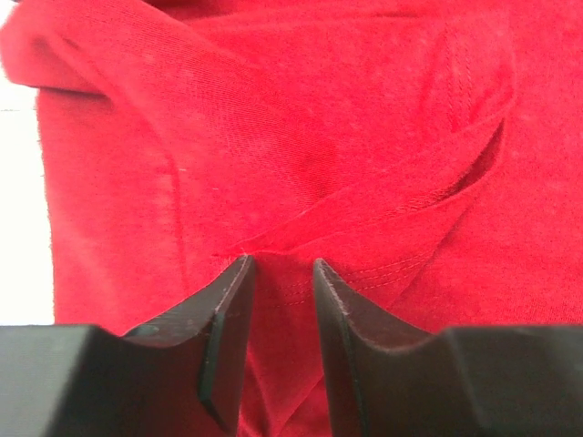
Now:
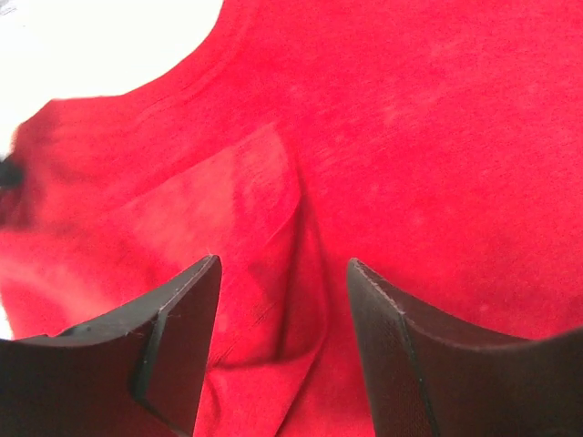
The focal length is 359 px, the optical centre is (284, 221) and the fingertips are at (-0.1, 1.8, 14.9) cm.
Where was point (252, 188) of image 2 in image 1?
[450, 77]
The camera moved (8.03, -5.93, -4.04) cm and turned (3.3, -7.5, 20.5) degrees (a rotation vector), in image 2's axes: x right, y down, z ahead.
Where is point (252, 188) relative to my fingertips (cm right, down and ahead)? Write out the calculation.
Match in image 1: (450, 77)
Lens distortion: small
With the camera's turn undone = (450, 77) rotated by (-3.3, 7.5, -20.5) degrees = (443, 34)
Shift in x = 443 - 252 = 191 px
Pixels from centre = 443 - 284 = 159 px
Depth = (focal length * move right - pixels from centre * move ahead) / shift = (359 * 8.03 - 159 * (-4.04)) / 191 = (2882.77 - (-642.36)) / 191 = 3525.13 / 191 = 18.5 cm
Right of the camera = (x - centre x) * depth / focal length = (252 - 284) * 18.5 / 359 = -1.6 cm
Down from the camera = (y - centre y) * depth / focal length = (188 - 221) * 18.5 / 359 = -1.7 cm
From the fingertips = (right, down, depth) - fingertips = (-1.6, -1.7, 18.5) - (-0.1, 1.8, 14.9) = (-1.5, -3.5, 3.6) cm
Between the fingers? no
